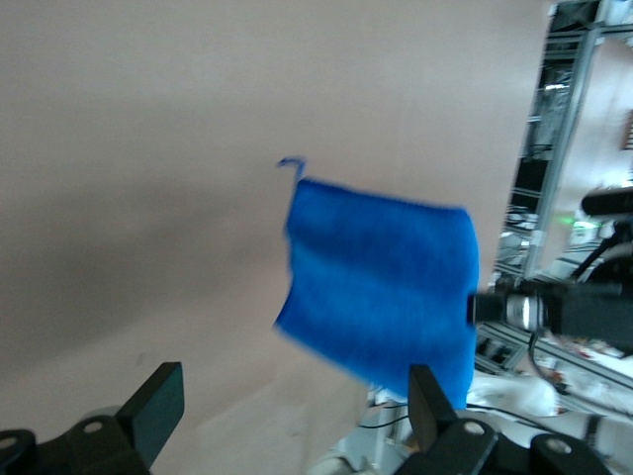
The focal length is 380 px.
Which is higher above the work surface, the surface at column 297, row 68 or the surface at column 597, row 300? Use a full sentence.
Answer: The one that's higher is the surface at column 597, row 300.
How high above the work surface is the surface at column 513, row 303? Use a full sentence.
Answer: Relative to the work surface, the height of the surface at column 513, row 303 is 16 in.
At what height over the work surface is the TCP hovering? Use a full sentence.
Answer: The fingertips are 15 in off the work surface.
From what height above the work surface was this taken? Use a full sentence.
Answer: The camera is 19 in above the work surface.
